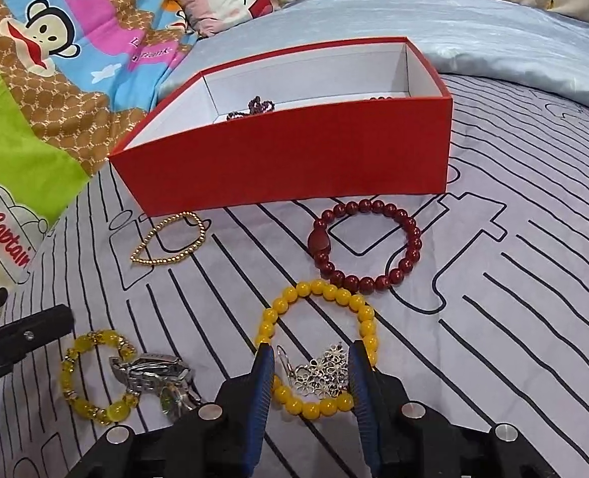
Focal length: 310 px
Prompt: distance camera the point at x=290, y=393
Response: 12.0 cm

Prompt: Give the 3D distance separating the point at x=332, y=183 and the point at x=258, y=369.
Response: 12.5 cm

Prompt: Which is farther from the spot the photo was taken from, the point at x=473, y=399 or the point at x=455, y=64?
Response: The point at x=455, y=64

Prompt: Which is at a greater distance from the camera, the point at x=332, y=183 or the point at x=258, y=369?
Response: The point at x=332, y=183

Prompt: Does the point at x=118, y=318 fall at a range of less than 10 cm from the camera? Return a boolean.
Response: False

